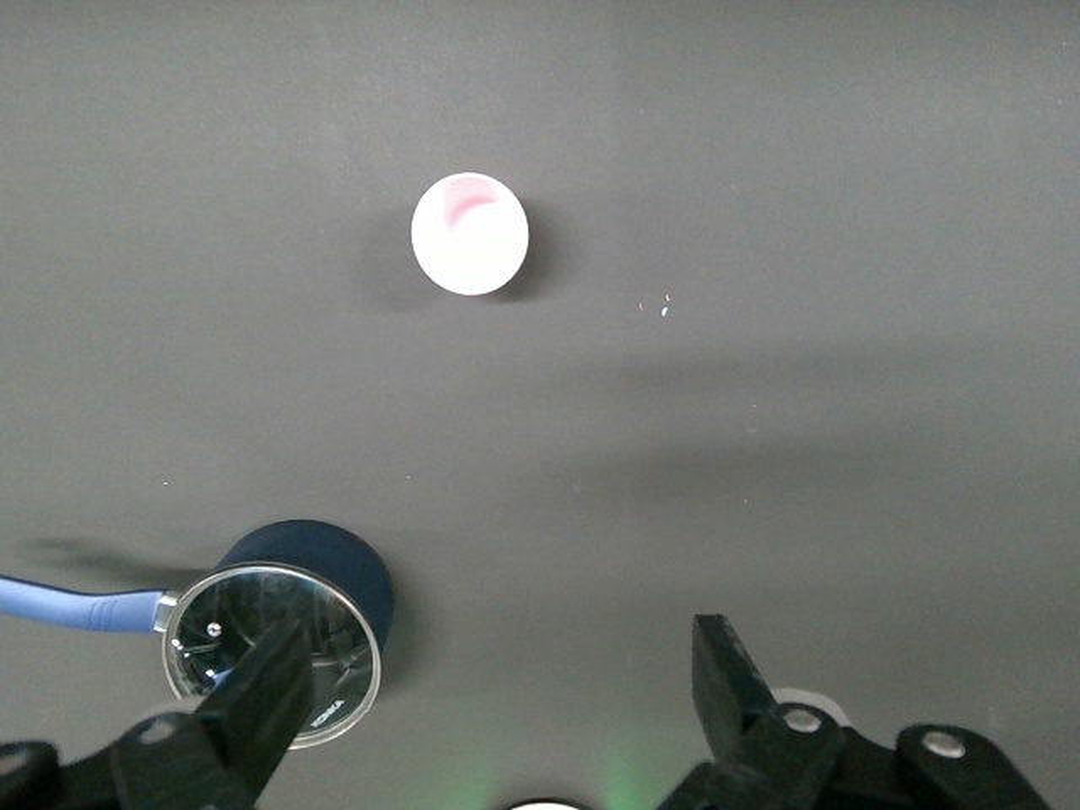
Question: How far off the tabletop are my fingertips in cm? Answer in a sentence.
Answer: To bring its tips level with the tabletop, the hand must descend 38.0 cm.

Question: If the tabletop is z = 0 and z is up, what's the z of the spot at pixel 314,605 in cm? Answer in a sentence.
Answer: Measured up from the tabletop, the spot at pixel 314,605 is at 6.4 cm.

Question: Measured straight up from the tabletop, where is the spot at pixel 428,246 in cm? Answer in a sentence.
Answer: Measured up from the tabletop, the spot at pixel 428,246 is at 5.4 cm.

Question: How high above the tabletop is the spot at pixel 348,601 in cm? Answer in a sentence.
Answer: Measured up from the tabletop, the spot at pixel 348,601 is at 7.7 cm.

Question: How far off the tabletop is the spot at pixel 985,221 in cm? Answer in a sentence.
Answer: Relative to the tabletop, the height of the spot at pixel 985,221 is 0.0 cm.

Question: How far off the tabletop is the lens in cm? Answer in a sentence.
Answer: The lens's height over the tabletop is 51.8 cm.

